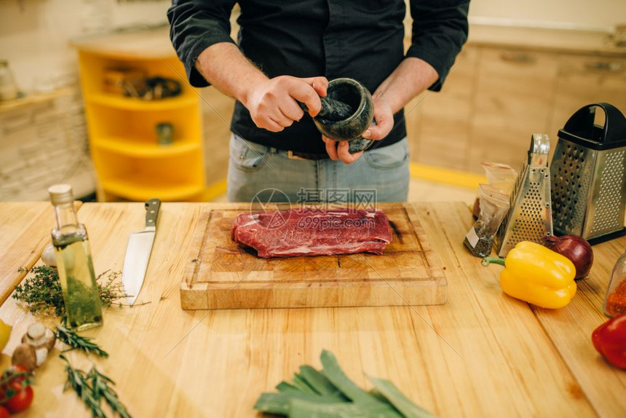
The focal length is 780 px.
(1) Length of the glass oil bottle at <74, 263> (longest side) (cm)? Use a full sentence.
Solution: From one end to the other, the glass oil bottle at <74, 263> is roughly 19.5 cm.
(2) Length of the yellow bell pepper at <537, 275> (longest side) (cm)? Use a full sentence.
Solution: From one end to the other, the yellow bell pepper at <537, 275> is roughly 14.0 cm.
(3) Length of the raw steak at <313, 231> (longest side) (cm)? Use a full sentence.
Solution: From one end to the other, the raw steak at <313, 231> is roughly 25.1 cm.
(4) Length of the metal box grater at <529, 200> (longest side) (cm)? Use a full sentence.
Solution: From one end to the other, the metal box grater at <529, 200> is roughly 20.3 cm.
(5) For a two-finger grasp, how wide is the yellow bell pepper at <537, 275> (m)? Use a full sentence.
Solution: To fit around the yellow bell pepper at <537, 275>, the fingers should spread 0.083 m.
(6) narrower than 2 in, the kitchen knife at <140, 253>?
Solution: yes
